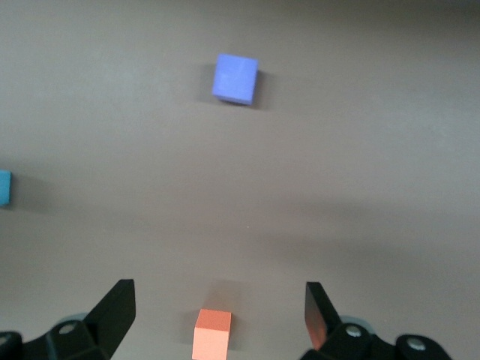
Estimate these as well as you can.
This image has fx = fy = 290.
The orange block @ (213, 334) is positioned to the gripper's left.
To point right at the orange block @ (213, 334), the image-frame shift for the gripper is down.
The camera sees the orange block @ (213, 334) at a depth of 50 centimeters.
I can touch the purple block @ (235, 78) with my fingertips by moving 0 centimeters to the right, 18 centimeters up and 29 centimeters forward.
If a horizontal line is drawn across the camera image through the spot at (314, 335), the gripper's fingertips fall above it.
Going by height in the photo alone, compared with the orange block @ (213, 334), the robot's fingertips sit higher.
